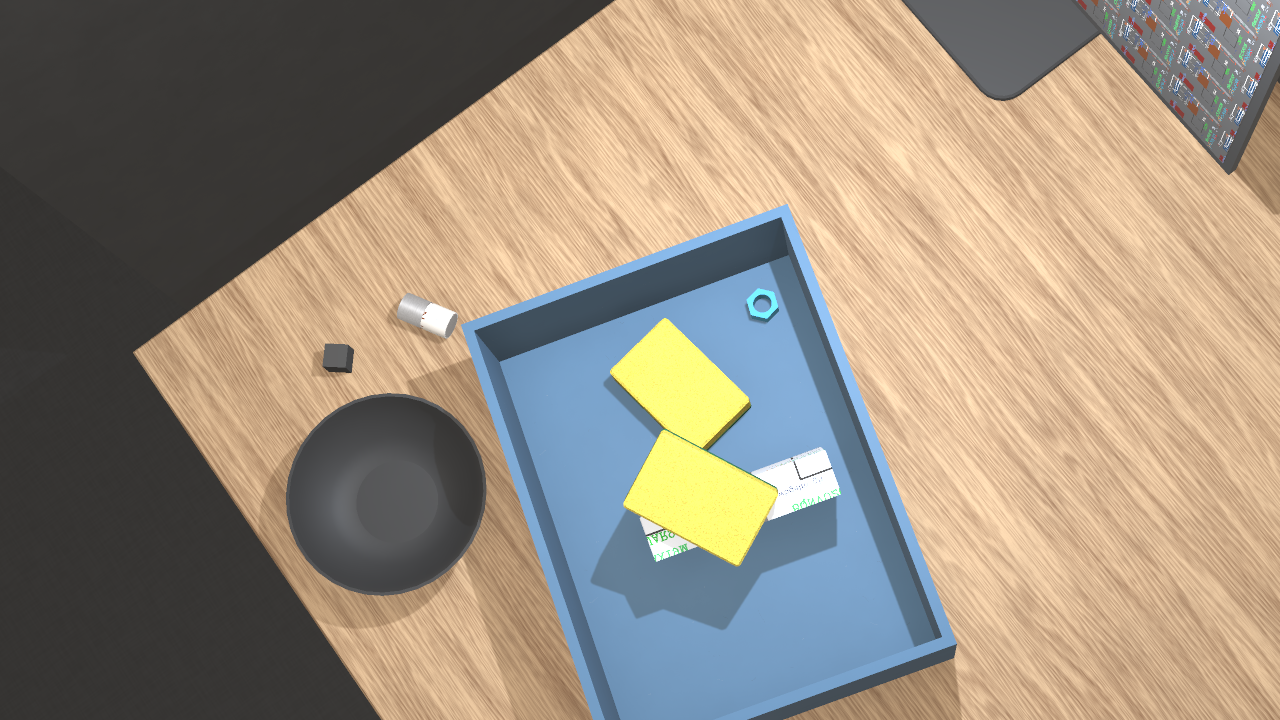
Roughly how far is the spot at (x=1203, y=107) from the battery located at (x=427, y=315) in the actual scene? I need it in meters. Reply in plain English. Close to 0.71 m.
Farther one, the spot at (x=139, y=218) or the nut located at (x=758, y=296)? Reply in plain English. That would be the spot at (x=139, y=218).
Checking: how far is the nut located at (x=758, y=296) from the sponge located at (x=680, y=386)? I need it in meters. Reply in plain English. My estimate is 0.11 m.
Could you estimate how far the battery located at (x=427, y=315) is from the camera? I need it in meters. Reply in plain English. About 1.94 m from the camera.
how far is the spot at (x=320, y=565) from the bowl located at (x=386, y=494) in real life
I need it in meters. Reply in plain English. About 0.09 m, straight-line.
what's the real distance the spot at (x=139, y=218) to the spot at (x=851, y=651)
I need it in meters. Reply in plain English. It comes to 0.99 m.
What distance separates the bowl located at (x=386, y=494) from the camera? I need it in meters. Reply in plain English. It's about 1.92 m away.
